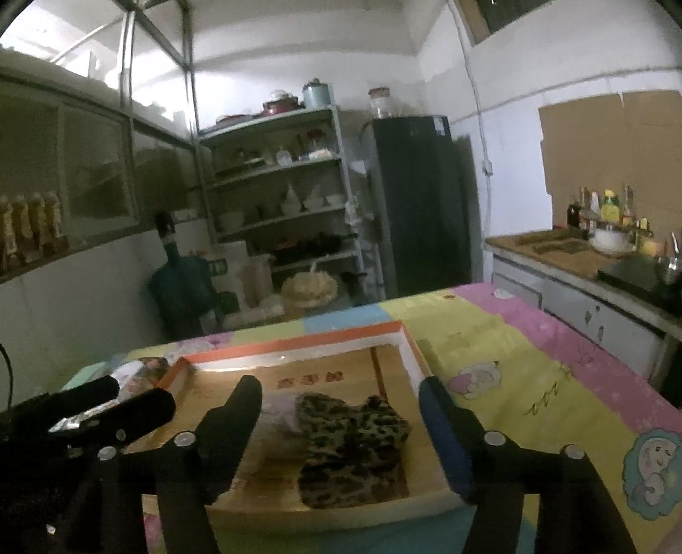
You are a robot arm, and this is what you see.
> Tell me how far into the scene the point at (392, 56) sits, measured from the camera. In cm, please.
I'd say 206.4 cm.
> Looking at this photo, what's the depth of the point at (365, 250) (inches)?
86.7 in from the camera.
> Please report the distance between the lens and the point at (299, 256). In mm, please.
I'd say 2079 mm.
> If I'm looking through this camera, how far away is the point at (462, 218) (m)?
The depth is 1.966 m.
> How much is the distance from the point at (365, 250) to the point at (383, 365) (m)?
Estimated: 1.925 m.
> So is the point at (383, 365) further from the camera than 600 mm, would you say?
nope
